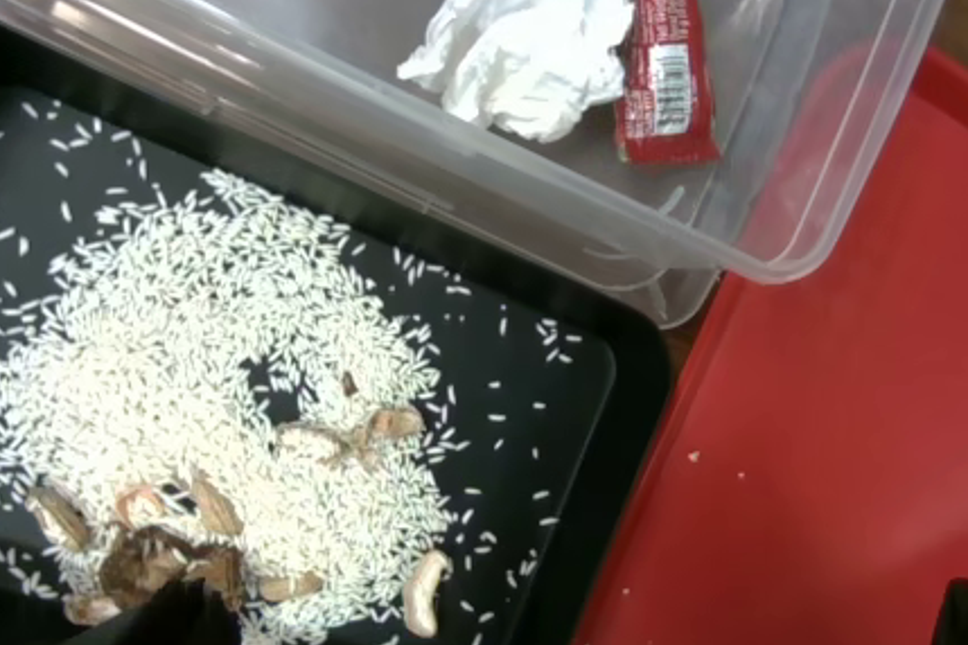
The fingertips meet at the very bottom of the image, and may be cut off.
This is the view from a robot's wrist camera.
Identify whether the red-and-white wrapper at (666,107) is left or right of the gripper in the image.
right
left/right distance from the fingertips to the white tissue at (517,57)
(in mm) A rough figure will do. Number only. Use signs: + is right.
-24
To point my fingers straight at the red-and-white wrapper at (666,107), up or down in my image?
up
How far must the end effector move forward until its tips are level with the red-and-white wrapper at (666,107)? (in mm) A rough figure will do. Number only.
224
Tool tip moves 150 millimeters along its heading. Still short of the white tissue at (517,57) afterwards? Write 1 for yes and 0 for no.
1
